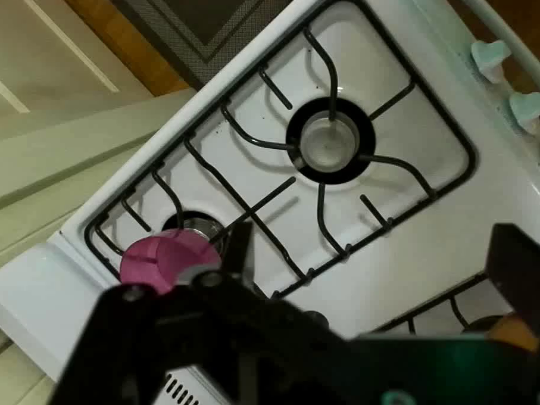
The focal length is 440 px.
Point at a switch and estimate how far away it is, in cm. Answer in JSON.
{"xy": [489, 52], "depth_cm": 41.0}
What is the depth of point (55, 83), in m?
1.08
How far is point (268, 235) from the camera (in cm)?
51.9
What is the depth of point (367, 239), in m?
0.49
